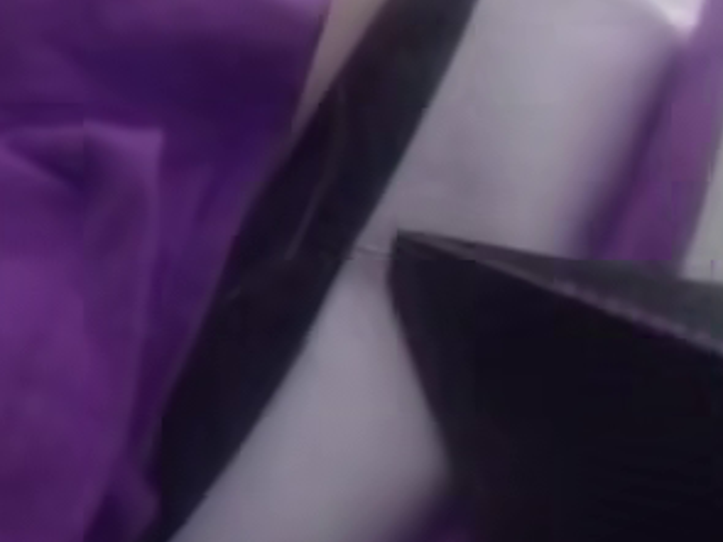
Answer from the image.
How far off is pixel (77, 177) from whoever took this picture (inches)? Approximately 5.2 inches.
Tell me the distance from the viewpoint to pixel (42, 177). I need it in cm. Approximately 13.2 centimeters.
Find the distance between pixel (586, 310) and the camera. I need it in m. Approximately 0.077 meters.
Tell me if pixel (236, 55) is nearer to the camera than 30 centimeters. Yes.
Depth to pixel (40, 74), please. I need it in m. Approximately 0.129 meters.
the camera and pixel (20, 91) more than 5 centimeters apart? Yes.
